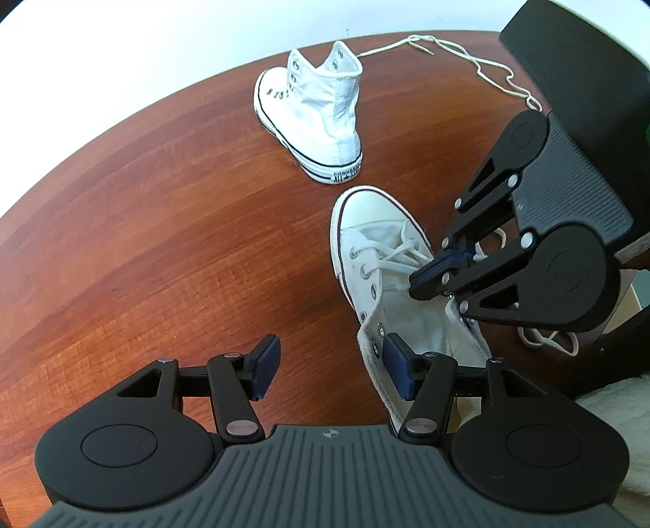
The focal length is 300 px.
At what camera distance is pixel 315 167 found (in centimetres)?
30.4

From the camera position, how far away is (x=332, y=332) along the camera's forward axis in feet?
0.827

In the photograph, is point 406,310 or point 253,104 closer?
point 406,310

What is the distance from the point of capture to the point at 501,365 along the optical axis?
0.272 feet

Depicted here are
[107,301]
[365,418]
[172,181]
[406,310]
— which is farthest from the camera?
[172,181]

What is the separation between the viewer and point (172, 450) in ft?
0.161

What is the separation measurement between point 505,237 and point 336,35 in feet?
1.734

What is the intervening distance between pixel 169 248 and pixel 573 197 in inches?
13.19

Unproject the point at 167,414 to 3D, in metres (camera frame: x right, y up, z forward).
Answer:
(-0.040, -0.036, 0.060)

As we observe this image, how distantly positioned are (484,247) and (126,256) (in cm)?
39.1

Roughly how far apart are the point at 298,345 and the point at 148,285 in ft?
0.559

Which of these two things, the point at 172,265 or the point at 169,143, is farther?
the point at 169,143

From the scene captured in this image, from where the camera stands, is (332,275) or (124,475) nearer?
(124,475)

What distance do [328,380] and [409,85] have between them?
0.446m

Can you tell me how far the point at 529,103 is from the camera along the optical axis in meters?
0.413

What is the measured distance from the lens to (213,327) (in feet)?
0.835

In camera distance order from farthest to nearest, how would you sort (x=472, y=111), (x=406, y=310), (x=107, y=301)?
(x=472, y=111) > (x=107, y=301) > (x=406, y=310)

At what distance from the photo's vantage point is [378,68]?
44.1cm

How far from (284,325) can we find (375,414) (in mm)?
107

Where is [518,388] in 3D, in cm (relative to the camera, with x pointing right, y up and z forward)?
(5.7, -3.7, 7.5)

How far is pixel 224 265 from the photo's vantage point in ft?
0.921

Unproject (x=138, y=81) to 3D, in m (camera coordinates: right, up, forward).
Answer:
(-0.344, 0.332, 0.380)

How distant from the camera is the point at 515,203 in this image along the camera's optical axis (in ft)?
0.381
